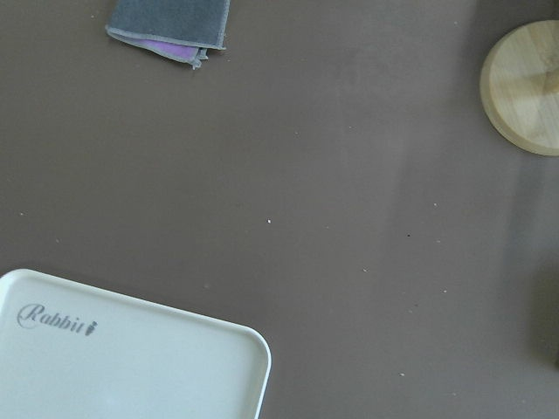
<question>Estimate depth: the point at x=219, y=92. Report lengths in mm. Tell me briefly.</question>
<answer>About 457mm.</answer>
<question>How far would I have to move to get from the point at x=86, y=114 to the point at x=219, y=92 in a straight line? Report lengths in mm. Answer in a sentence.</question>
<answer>I get 155mm.</answer>
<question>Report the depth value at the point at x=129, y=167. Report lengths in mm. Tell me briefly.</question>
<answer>Estimated at 452mm.</answer>
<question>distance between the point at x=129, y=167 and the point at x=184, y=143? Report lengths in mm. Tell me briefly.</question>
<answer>Just about 67mm.</answer>
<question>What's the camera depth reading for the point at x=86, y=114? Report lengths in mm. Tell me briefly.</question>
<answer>461mm, roughly.</answer>
